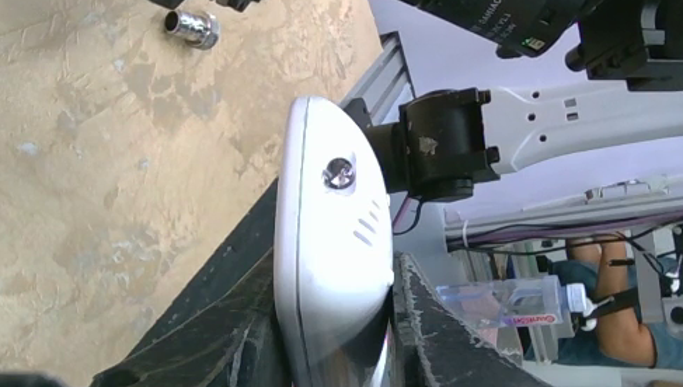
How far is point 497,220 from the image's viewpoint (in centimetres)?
85.2

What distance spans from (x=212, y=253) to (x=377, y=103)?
0.366 metres

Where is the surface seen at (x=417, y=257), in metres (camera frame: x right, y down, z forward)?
(0.093, 0.077, 0.733)

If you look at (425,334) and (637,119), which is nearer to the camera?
(425,334)

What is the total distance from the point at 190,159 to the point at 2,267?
136mm

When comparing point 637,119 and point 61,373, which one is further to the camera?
point 637,119

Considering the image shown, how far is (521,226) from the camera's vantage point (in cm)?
82.9

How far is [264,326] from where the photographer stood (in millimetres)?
101

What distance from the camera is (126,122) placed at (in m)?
0.322

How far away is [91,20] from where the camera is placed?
0.308 meters

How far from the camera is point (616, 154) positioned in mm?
779

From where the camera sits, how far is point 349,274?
0.102 metres

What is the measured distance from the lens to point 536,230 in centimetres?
82.0

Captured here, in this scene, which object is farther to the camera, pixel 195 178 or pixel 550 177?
pixel 550 177

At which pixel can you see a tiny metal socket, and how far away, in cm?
[192,28], 36.1 cm

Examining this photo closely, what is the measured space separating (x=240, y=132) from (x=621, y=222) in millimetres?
570

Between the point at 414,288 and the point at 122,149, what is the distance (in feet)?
0.764

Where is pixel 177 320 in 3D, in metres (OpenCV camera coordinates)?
(-0.090, 0.070, 0.343)
